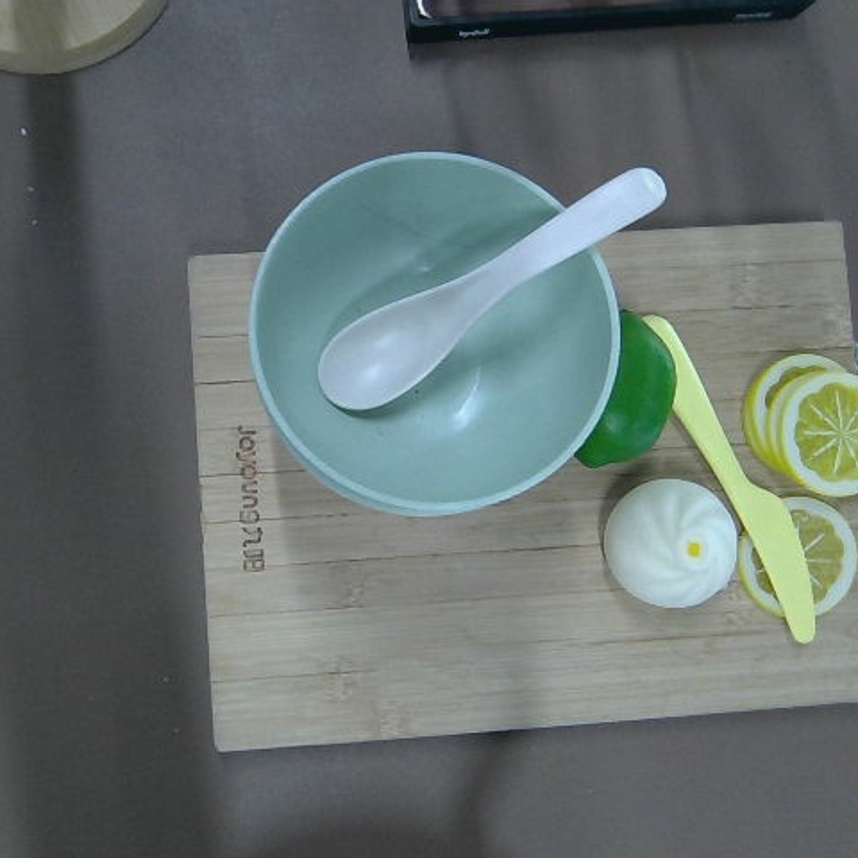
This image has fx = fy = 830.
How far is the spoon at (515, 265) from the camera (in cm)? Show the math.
True size ~ 14.9 cm
Edges: (324, 393), (655, 172)
Size in the image = sqrt((655 - 324)**2 + (393 - 172)**2) = 398 px
Depth = focal length * true size / size in the image = 830 * 14.9 / 398 = 31.1 cm
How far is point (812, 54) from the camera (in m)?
0.435
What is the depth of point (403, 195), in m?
0.326
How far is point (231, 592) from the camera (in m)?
0.396
